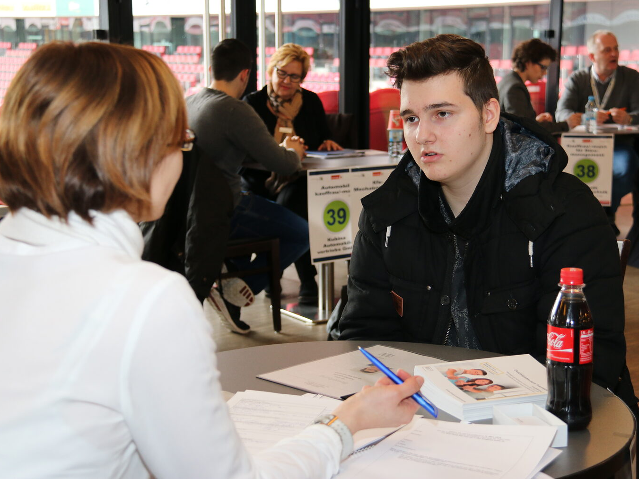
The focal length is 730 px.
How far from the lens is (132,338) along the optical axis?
777 millimetres

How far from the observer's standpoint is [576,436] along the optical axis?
3.71ft

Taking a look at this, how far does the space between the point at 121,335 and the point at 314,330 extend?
3279mm

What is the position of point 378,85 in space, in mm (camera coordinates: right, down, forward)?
(521, -1370, 6509)

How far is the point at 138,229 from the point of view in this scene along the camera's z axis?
3.12ft

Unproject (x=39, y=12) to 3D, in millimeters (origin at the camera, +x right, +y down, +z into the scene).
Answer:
(-1723, -1402, 4482)

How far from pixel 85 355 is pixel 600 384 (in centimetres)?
109

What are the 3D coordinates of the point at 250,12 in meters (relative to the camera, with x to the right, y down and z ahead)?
(-0.51, -1.69, 5.43)

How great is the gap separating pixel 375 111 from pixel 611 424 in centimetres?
551

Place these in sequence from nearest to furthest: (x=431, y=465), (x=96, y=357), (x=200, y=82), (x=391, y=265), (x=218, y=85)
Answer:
(x=96, y=357)
(x=431, y=465)
(x=391, y=265)
(x=218, y=85)
(x=200, y=82)

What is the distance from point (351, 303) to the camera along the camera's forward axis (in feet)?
5.81

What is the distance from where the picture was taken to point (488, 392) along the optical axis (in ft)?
3.95

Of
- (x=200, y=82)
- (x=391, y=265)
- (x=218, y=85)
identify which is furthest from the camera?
(x=200, y=82)

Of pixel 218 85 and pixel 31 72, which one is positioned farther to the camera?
pixel 218 85

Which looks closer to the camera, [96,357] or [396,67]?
[96,357]

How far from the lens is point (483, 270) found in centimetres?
170

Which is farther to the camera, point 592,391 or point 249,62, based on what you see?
point 249,62

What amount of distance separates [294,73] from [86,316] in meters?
4.01

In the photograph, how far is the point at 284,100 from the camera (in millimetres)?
4763

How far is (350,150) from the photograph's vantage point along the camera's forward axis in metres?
4.80

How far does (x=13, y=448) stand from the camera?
78 centimetres

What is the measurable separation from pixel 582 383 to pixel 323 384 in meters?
0.45

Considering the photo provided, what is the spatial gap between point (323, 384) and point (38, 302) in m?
0.66
